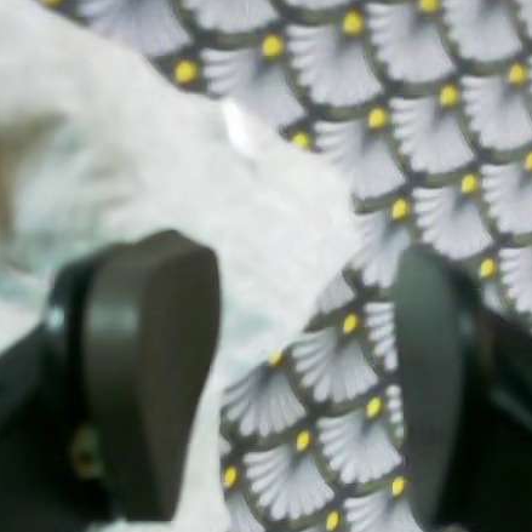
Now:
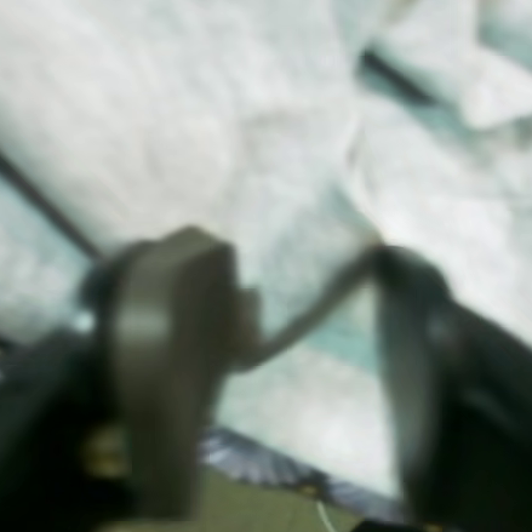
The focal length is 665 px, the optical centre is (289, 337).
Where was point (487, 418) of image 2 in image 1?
on the gripper
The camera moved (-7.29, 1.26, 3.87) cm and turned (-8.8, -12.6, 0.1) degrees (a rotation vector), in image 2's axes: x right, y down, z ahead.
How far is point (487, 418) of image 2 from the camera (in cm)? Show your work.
In image 1: it moves with the camera, so can't triangulate
Depth by eye ≈ 7.9 cm
